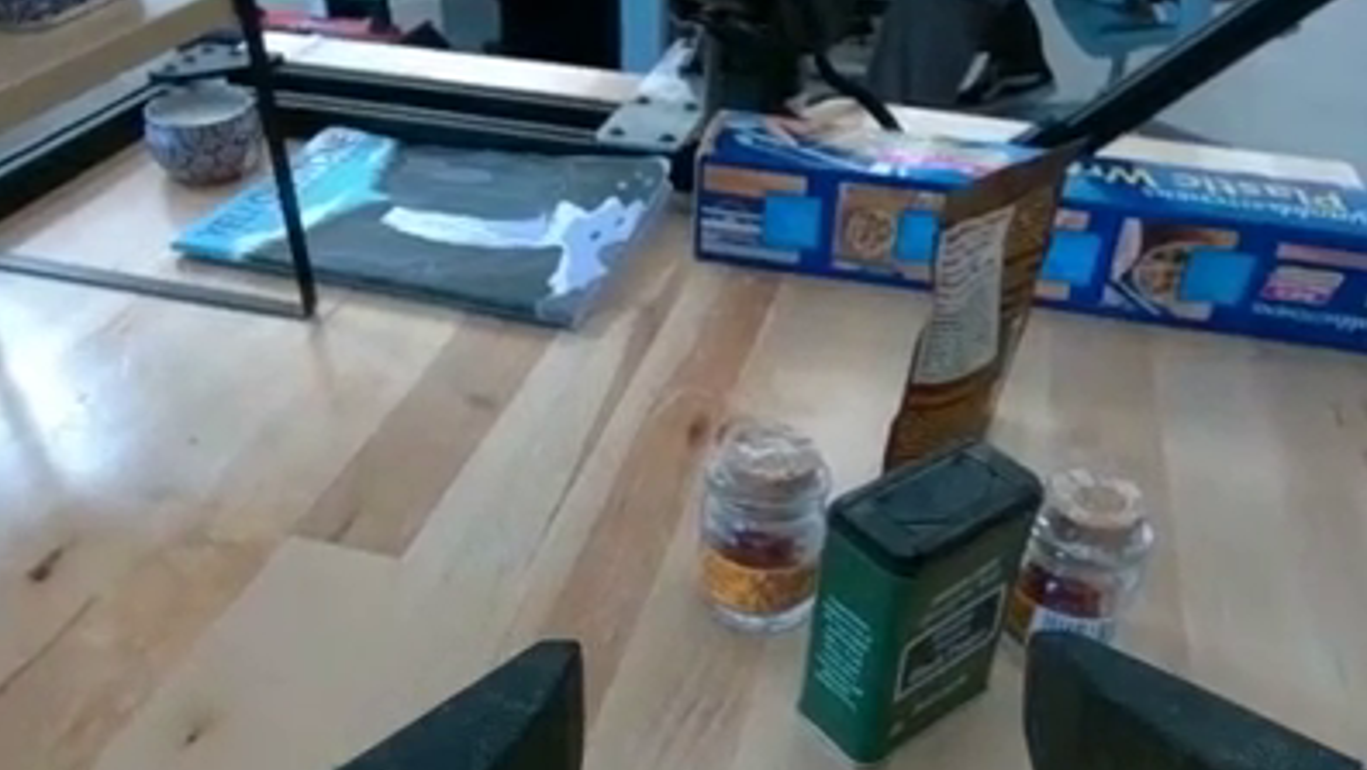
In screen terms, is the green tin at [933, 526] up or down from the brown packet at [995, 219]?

Down.

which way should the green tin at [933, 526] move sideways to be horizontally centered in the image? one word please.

Left.

